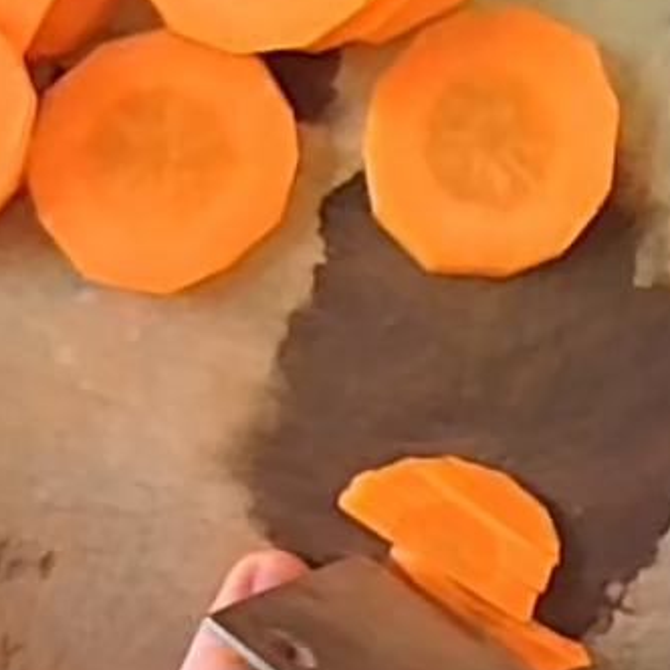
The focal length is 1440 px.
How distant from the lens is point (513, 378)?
268 millimetres

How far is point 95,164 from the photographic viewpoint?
270 mm

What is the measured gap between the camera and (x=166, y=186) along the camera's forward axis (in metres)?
0.27

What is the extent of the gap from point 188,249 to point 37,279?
0.098 feet

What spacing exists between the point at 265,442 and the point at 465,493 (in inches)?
1.51

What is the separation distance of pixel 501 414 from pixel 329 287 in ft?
0.13

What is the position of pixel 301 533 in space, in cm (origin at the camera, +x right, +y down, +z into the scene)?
(-0.6, 3.7, 26.5)

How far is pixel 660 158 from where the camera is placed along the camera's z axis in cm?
27.4

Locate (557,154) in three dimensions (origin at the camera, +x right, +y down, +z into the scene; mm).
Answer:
(41, -33, 270)

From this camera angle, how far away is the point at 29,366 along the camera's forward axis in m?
0.27

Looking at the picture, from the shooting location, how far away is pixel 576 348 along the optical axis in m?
0.27

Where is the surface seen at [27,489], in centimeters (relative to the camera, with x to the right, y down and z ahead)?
(-5.7, 2.9, 26.9)

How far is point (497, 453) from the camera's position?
26.5 centimetres

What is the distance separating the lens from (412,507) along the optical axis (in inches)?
10.23

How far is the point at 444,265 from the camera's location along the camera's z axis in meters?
0.27
